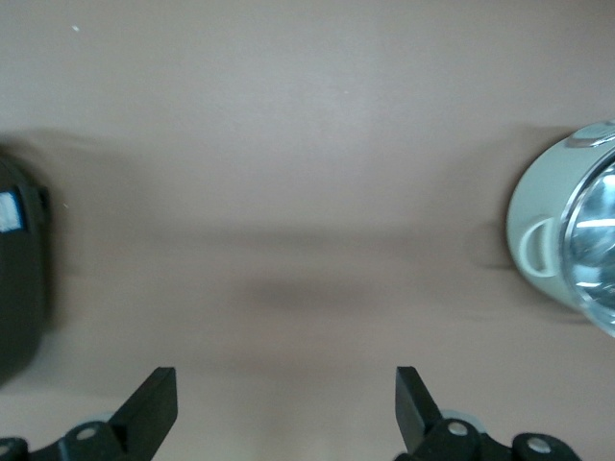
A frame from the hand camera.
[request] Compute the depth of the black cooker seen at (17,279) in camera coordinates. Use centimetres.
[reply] 47.7
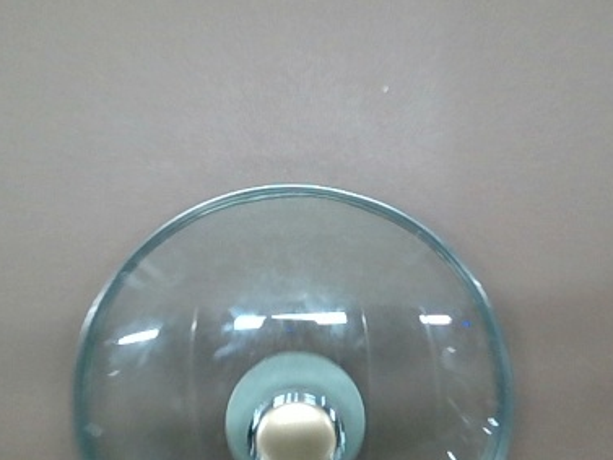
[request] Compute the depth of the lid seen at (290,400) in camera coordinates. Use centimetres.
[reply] 30.3
